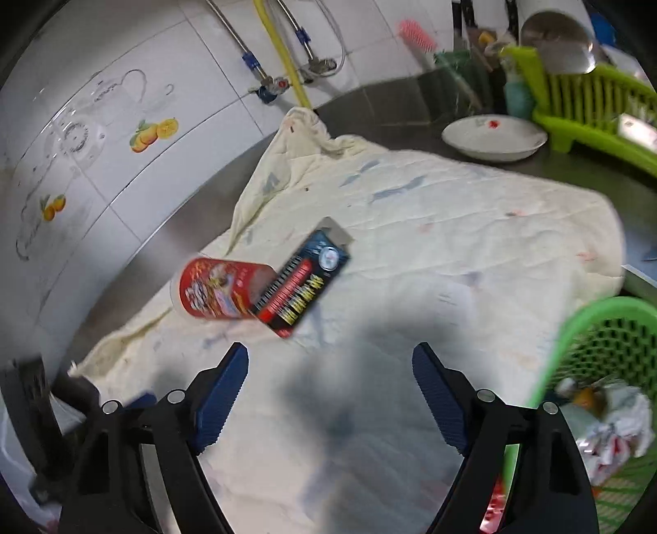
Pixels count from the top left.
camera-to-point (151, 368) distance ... 0.312 m
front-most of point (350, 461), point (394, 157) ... point (350, 461)
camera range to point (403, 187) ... 0.320 m
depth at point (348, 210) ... 0.340 m
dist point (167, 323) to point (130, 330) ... 0.089 m
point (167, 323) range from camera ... 0.372 m
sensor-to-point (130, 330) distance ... 0.357 m
